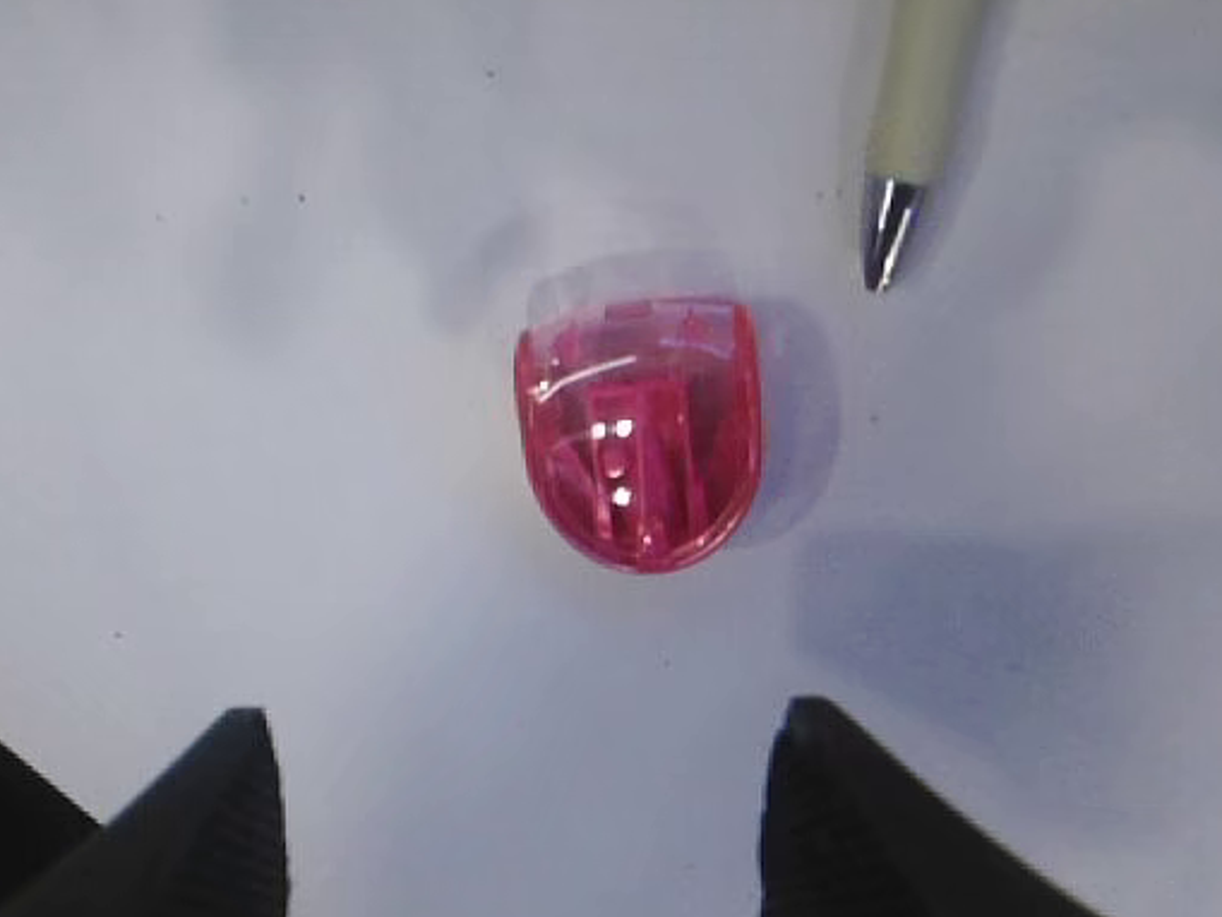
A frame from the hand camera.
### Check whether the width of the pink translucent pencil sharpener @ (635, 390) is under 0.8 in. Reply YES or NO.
NO.

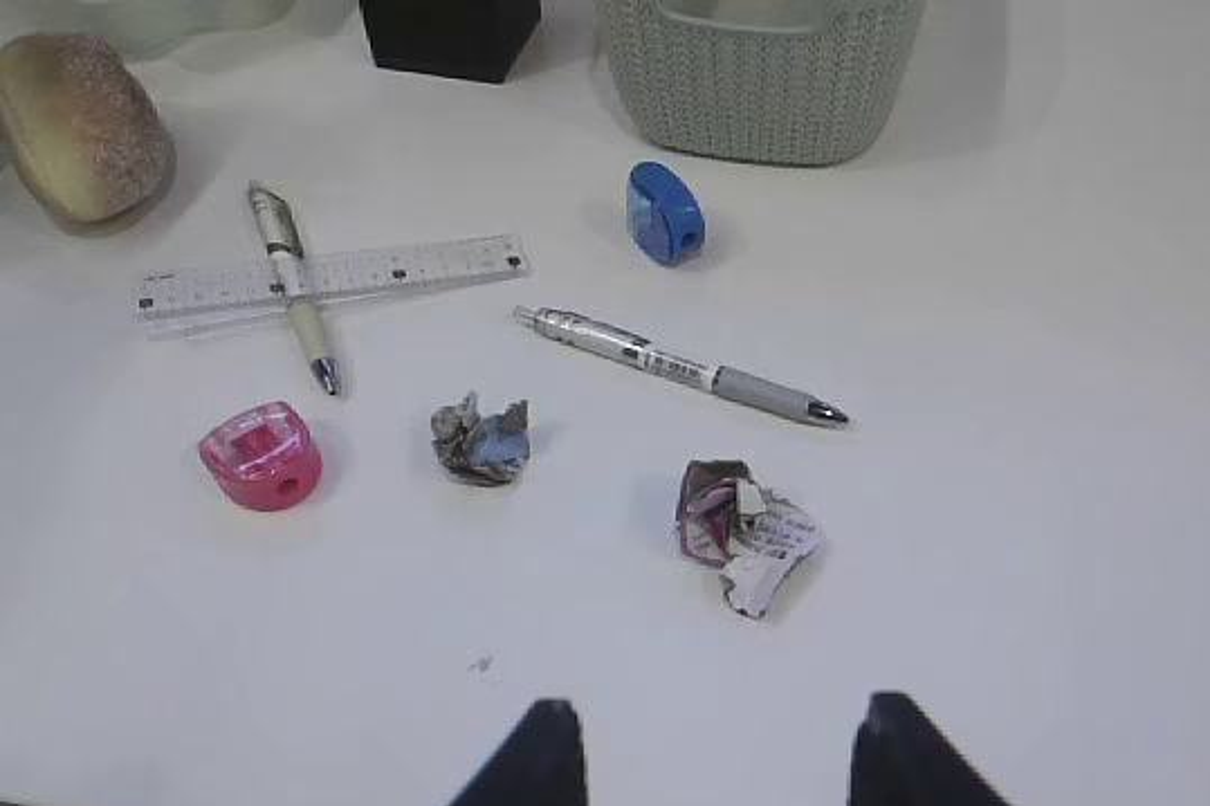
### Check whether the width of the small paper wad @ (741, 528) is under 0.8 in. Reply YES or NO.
NO.

